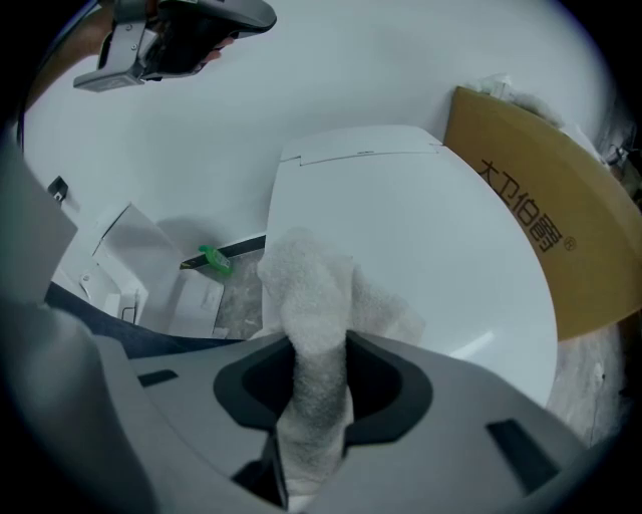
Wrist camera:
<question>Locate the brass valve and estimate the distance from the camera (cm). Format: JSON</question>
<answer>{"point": null, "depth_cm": null}</answer>
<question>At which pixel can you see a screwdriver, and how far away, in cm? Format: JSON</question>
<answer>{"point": null, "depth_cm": null}</answer>
